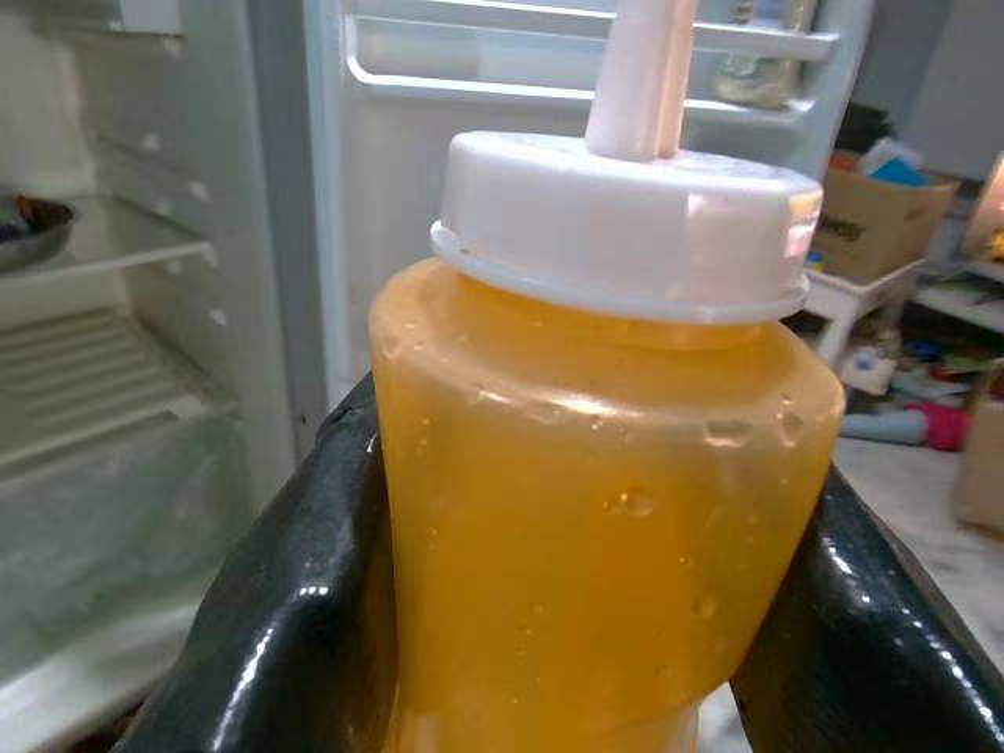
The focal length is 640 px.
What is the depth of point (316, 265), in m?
0.52
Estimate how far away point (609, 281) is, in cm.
5.7
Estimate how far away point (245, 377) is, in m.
0.66
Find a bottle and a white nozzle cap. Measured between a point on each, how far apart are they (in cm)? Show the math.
Bottle: pixel (581, 620), depth ≈ 6.0 cm
White nozzle cap: pixel (615, 223), depth ≈ 5.5 cm
Gap across the image ≈ 3.6 cm
Depth gap = 6.0 − 5.5 = 0.5 cm
Total distance = √(gap across the image² + depth gap²) = √(3.6² + 0.5²) = 3.6 cm
